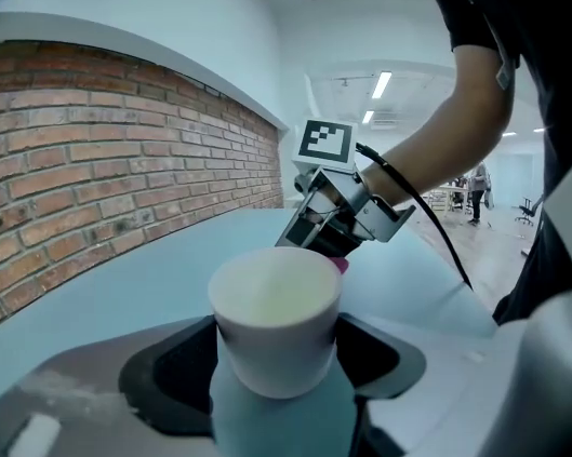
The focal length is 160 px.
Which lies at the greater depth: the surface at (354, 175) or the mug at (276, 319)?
The surface at (354, 175)
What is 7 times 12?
eighty-four
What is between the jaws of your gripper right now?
a white cup
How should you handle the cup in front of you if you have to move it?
grip it gently and keep it level
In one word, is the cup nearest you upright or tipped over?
upright
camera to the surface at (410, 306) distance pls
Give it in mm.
Approx. 171 mm
